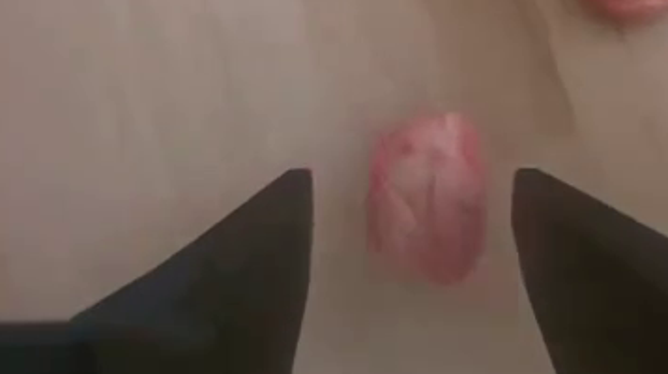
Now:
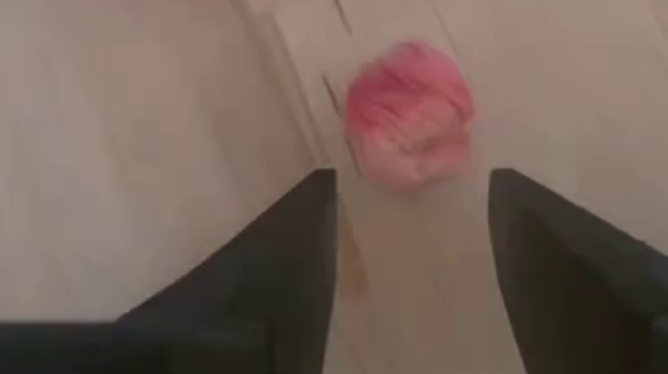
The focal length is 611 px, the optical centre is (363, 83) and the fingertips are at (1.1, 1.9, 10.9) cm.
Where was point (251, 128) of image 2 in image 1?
out of view
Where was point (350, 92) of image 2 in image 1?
out of view
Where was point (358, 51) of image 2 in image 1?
out of view
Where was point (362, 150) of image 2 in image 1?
out of view
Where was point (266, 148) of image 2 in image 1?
out of view
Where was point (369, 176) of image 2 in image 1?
[589, 8]
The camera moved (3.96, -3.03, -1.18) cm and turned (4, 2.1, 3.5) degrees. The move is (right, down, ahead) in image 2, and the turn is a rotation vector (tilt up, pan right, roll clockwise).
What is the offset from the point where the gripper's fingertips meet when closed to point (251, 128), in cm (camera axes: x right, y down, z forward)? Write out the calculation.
In image 1: out of view, so can't triangulate
Estimated depth ≈ 14.8 cm
Right of the camera = (x - centre x) * depth / focal length = (251 - 363) * 14.8 / 611 = -2.7 cm
Down from the camera = (y - centre y) * depth / focal length = (128 - 83) * 14.8 / 611 = 1.1 cm
From the fingertips = (right, down, depth) - fingertips = (-2.7, 1.1, 14.8) - (1.1, 1.9, 10.9) = (-3.8, -0.8, 3.9) cm
Is that point where the fingertips would close? no
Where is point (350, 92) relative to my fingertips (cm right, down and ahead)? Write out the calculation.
In image 1: out of view, so can't triangulate
Estimated depth ≈ 13.5 cm
Right of the camera = (x - centre x) * depth / focal length = (350 - 363) * 13.5 / 611 = -0.3 cm
Down from the camera = (y - centre y) * depth / focal length = (92 - 83) * 13.5 / 611 = 0.2 cm
From the fingertips = (right, down, depth) - fingertips = (-0.3, 0.2, 13.5) - (1.1, 1.9, 10.9) = (-1.4, -1.7, 2.6) cm
Is that point where the fingertips would close? no
